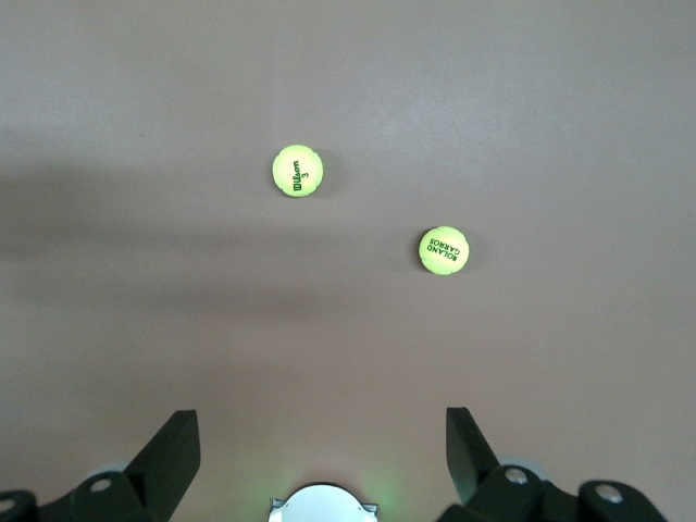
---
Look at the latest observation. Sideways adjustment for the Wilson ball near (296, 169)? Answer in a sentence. In the left-right direction, the Wilson ball near (296, 169) is displaced from the claw by 0.056 m to the left.
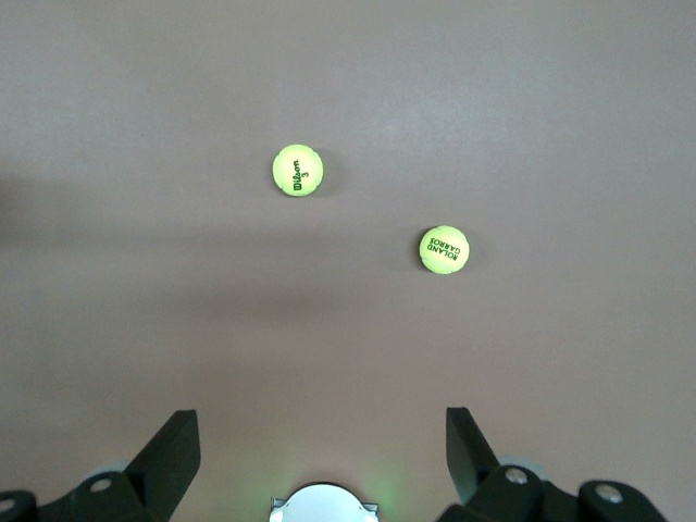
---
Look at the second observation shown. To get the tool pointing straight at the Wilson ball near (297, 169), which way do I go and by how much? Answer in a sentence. The gripper is lined up with the Wilson ball near (297, 169) once it moves 0.055 m to the left and 0.135 m up.
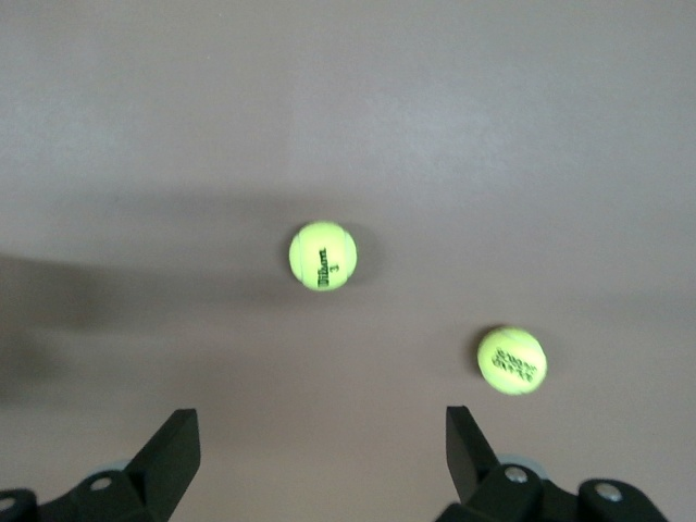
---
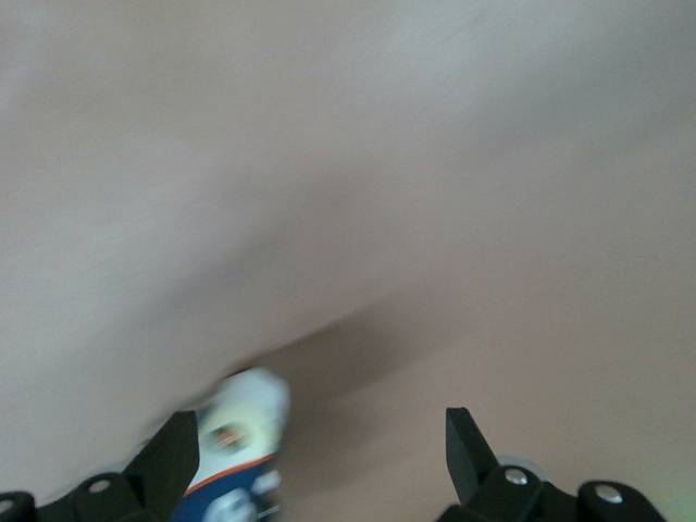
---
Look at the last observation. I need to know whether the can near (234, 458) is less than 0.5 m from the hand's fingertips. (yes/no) Yes
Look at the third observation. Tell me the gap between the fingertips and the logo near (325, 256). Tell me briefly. The logo near (325, 256) sits 0.249 m from the gripper's fingertips.
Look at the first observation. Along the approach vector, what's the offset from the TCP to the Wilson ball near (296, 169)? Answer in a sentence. The approach-axis offset between the TCP and the Wilson ball near (296, 169) is 0.405 m.
